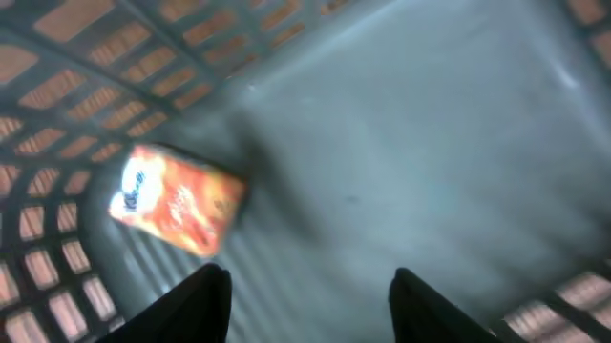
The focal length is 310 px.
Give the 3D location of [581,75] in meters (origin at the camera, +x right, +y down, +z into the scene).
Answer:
(0.184, -0.065, 0.205)

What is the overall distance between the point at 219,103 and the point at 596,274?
27.1 centimetres

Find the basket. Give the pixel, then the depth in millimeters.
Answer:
(430,144), 215 millimeters

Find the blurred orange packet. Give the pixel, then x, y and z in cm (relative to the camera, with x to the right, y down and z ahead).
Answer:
(177,211), at (-8.1, 2.4, 19.4)

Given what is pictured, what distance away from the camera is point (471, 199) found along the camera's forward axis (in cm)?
21.4

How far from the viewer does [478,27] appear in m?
0.21

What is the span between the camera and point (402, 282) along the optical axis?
85 millimetres

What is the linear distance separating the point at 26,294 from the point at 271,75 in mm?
200

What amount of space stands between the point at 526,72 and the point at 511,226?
0.11m

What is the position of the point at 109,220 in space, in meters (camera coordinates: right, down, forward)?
(-0.148, 0.036, 0.230)

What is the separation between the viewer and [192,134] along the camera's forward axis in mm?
222

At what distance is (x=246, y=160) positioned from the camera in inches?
8.74

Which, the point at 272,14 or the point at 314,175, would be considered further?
the point at 314,175

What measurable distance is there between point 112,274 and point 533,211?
30.1cm

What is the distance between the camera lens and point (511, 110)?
0.21 m

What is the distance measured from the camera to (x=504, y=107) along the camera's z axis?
0.698ft

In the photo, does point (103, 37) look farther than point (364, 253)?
No

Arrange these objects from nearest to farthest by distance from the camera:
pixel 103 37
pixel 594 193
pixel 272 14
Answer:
pixel 103 37 → pixel 272 14 → pixel 594 193

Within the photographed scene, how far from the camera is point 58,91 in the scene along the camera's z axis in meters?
0.14
